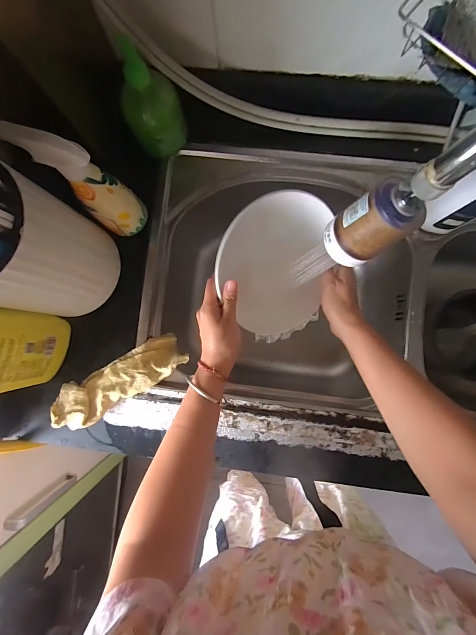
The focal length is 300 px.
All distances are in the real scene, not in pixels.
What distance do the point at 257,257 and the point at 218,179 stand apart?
19.1cm

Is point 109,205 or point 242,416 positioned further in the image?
point 242,416

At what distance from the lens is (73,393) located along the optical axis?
46.0 cm

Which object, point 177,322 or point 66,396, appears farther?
point 177,322

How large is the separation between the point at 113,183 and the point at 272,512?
706mm

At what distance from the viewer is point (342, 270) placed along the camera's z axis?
425 mm

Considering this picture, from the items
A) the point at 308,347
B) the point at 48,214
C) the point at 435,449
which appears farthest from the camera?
the point at 308,347

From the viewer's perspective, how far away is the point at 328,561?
268 millimetres

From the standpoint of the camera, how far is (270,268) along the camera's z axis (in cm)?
41.2

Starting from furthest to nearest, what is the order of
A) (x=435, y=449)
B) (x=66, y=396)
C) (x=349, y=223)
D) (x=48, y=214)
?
(x=66, y=396), (x=48, y=214), (x=435, y=449), (x=349, y=223)

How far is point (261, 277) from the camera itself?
413 millimetres

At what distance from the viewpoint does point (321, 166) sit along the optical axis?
49.1cm

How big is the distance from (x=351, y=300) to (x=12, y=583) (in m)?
0.87

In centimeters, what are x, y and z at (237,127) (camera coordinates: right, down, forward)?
(0.0, -29.8, 47.2)

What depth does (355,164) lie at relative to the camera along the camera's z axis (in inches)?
18.70

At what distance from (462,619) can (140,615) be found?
0.711ft

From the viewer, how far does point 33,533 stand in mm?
641

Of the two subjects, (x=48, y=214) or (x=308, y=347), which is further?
(x=308, y=347)

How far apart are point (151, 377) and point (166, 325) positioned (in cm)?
10.7

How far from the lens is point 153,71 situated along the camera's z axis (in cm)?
38.9

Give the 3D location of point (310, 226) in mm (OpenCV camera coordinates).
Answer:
(94, -118, 390)

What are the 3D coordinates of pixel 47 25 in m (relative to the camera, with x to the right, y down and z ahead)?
(-0.203, -0.311, 0.321)

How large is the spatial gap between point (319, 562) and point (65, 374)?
1.396 ft
